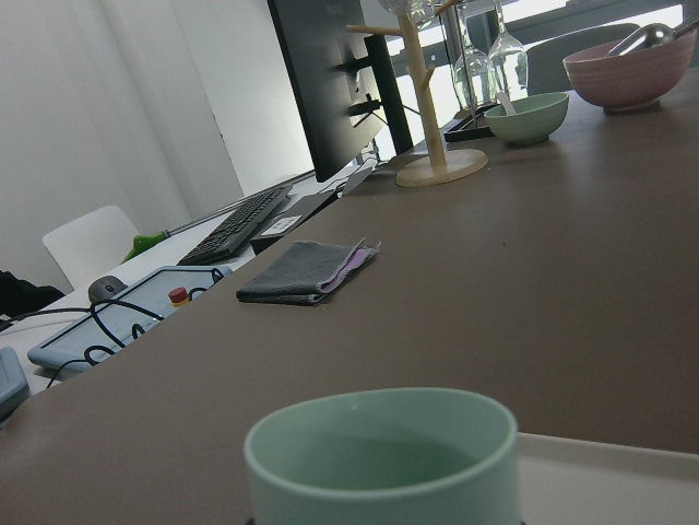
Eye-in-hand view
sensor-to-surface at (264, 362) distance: 0.439 m
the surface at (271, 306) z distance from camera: 0.542 m
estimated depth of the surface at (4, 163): 2.166 m
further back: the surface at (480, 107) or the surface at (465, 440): The surface at (480, 107)
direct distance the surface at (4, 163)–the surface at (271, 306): 2.194 m
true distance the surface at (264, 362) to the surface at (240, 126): 2.087 m
